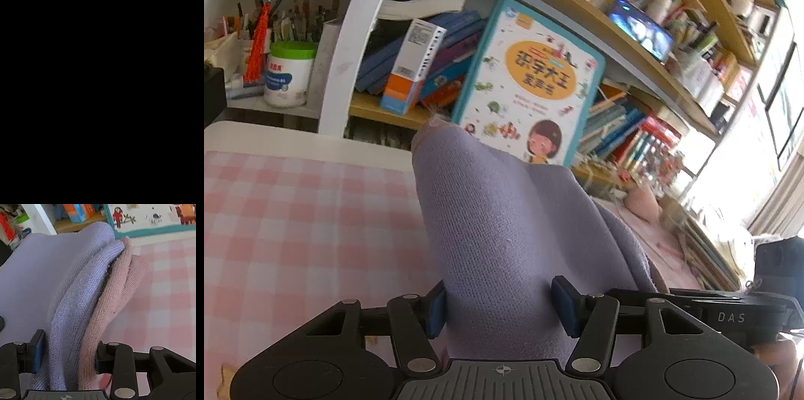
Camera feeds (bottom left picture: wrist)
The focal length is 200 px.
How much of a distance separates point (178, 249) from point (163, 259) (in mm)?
35

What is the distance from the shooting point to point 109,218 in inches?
15.65

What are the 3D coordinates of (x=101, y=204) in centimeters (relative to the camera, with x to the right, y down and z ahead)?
(1.6, -24.3, 47.1)

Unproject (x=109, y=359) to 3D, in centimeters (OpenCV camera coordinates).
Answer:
(0.6, 2.7, 9.4)

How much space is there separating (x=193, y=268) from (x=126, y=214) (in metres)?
0.187

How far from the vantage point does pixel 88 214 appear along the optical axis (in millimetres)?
457

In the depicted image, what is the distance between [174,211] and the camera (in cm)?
33.4

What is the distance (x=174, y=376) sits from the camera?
66mm

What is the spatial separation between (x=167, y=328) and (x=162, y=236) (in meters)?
0.213

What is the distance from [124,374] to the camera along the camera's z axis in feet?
0.234

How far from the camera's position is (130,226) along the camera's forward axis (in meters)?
0.387

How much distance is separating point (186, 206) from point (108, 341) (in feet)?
0.927

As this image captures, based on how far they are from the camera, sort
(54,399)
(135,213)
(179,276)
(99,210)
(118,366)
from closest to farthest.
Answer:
(54,399) → (118,366) → (179,276) → (135,213) → (99,210)

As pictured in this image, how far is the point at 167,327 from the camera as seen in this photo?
217 millimetres

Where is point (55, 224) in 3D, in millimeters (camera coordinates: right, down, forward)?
(-112, -210, 515)

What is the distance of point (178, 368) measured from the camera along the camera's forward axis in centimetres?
7.8

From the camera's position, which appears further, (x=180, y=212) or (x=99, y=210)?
(x=99, y=210)

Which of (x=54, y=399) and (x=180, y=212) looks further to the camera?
(x=180, y=212)

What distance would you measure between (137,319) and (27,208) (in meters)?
0.384

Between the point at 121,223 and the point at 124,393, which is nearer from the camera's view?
the point at 124,393

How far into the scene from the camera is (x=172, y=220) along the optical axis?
0.345 m

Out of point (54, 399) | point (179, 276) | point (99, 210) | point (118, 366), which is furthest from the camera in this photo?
point (99, 210)

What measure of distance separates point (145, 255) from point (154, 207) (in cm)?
10.4
